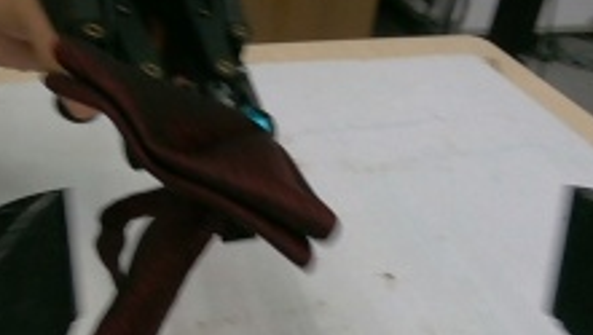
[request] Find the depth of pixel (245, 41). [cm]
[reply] Depth: 22.1 cm.
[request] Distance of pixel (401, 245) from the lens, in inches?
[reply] I'd estimate 15.2 in.
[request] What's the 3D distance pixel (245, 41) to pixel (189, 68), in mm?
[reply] Best guess: 24 mm.
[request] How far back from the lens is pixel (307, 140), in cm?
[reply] I'd say 48.3 cm.
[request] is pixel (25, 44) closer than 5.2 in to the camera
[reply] No.
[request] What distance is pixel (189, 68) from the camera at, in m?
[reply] I'd say 0.215 m.
